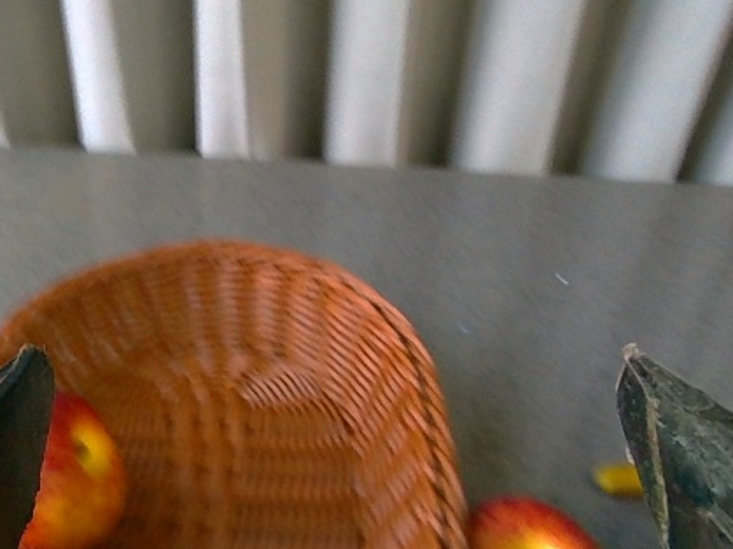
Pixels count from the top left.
**Are my fingertips within 700 mm of the woven orange basket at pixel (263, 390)? Format: JSON**
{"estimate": true}

